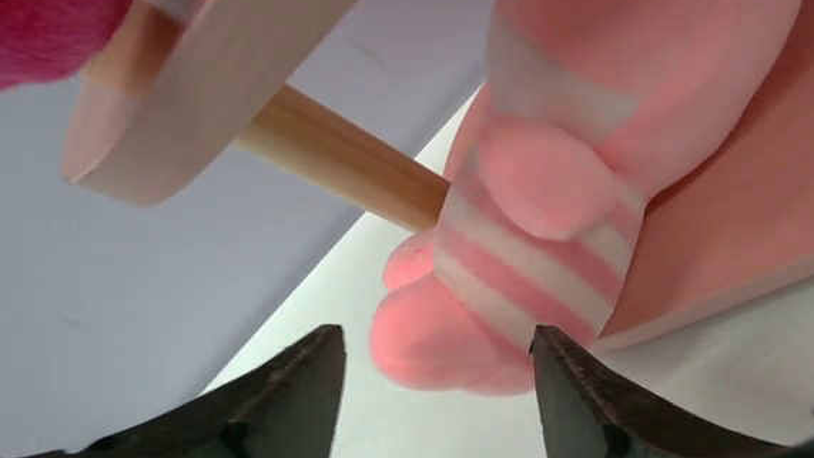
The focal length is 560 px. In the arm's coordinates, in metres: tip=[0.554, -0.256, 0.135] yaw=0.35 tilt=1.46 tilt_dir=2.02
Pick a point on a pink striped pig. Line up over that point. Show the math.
Pink striped pig: pixel (637, 33)
Where the gripper would land: (628, 414)
Offset right in the image ≈ 0.067 m
Offset up in the image ≈ 0.072 m
Image right, in the arm's axes = (cos(yaw), sin(yaw)) = (cos(0.35), sin(0.35)) = (0.939, 0.343)
Image up, in the arm's axes = (-sin(yaw), cos(yaw)) = (-0.343, 0.939)
Move = offset right × image right + offset up × image up = 0.067 × (0.939, 0.343) + 0.072 × (-0.343, 0.939) = (0.038, 0.091) m
Goal = tip + move = (0.554, -0.256) + (0.038, 0.091) = (0.592, -0.165) m
Distance to move = √(0.038² + 0.091²) = 0.099 m
Already lined up (within 0.02 m)? 0.099 ≥ 0.02, so no
